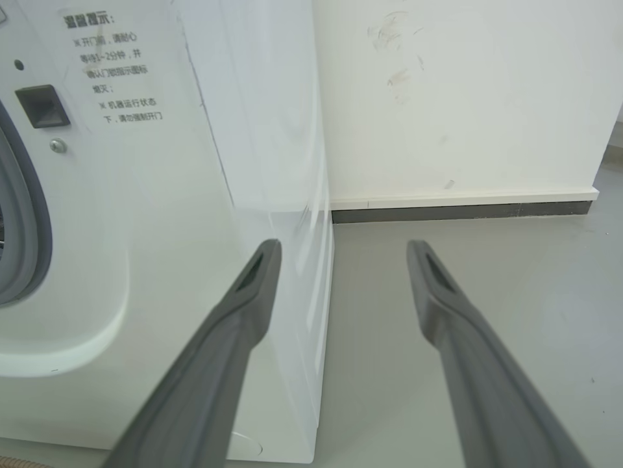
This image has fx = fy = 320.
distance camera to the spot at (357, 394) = 20 in.
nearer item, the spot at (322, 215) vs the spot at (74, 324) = The spot at (74, 324).
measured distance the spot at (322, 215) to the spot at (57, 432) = 20 in.
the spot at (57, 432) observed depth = 17 in.
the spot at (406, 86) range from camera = 27 in.
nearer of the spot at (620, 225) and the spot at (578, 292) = The spot at (578, 292).
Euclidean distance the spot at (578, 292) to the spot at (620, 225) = 12 in.
